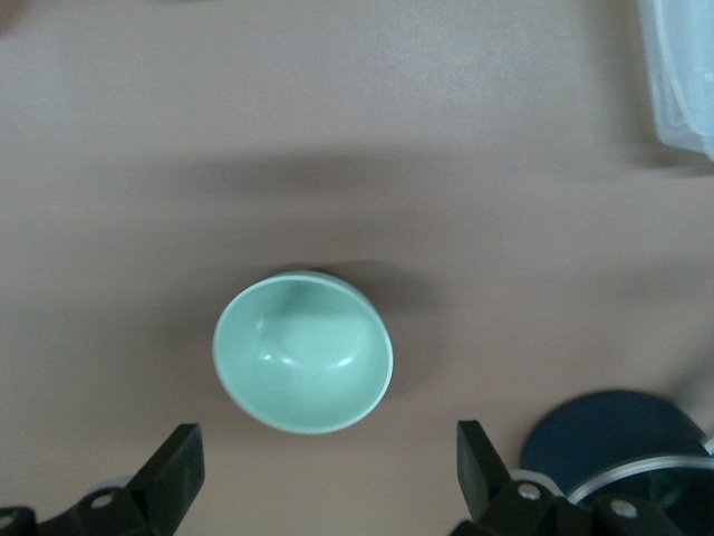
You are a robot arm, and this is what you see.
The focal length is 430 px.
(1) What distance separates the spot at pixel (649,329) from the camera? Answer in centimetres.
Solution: 34.5
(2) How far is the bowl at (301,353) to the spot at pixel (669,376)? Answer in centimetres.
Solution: 31.1
